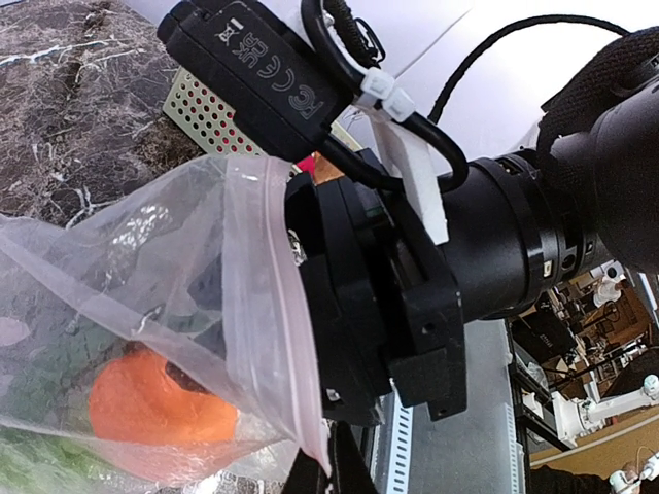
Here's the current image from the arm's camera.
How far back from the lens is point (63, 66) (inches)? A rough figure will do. 13 inches
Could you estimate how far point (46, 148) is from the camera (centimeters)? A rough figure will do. 27 centimeters
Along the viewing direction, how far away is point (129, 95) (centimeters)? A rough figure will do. 39 centimeters
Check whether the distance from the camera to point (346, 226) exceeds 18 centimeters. nope
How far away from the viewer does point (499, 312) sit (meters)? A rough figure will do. 0.12 meters
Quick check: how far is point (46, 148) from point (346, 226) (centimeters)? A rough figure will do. 34 centimeters
